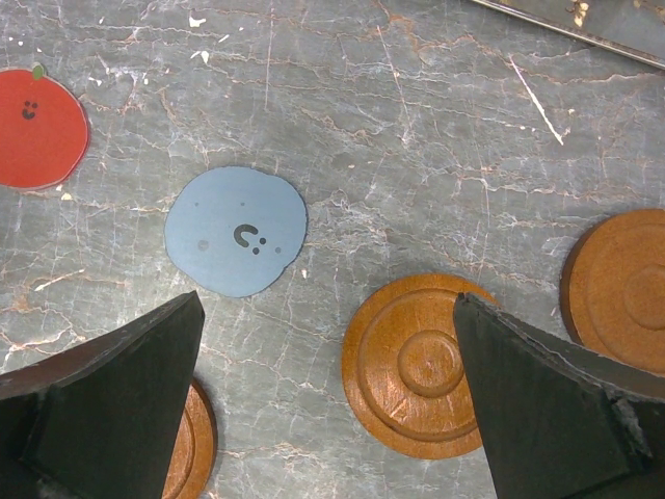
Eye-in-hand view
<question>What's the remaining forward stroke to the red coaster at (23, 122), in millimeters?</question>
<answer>169 millimeters or so.</answer>
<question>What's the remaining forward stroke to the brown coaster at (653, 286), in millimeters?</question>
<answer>75 millimeters or so.</answer>
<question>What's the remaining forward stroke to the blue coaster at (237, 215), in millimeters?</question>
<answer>116 millimeters or so.</answer>
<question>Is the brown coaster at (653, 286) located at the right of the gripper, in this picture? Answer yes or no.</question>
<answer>Yes</answer>
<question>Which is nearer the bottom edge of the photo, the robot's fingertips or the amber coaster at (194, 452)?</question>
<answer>The amber coaster at (194, 452) is closer to the bottom edge than the robot's fingertips.</answer>
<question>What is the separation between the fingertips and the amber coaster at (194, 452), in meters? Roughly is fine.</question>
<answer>Around 0.17 meters to the amber coaster at (194, 452).</answer>
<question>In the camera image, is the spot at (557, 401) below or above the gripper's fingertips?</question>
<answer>The spot at (557, 401) appears below the gripper's fingertips in the camera image.</answer>
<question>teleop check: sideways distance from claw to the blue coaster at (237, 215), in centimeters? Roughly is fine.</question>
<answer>It comes to 6 centimeters left.</answer>
